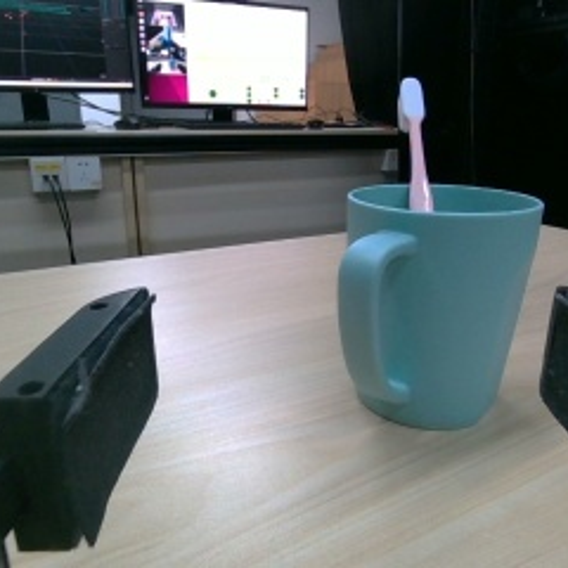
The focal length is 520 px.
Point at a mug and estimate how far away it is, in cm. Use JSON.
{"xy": [436, 266], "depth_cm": 19.9}
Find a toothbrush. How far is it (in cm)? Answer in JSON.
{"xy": [410, 93], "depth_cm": 28.4}
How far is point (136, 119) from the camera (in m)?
1.61
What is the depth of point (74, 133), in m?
1.04
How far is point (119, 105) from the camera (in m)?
1.75
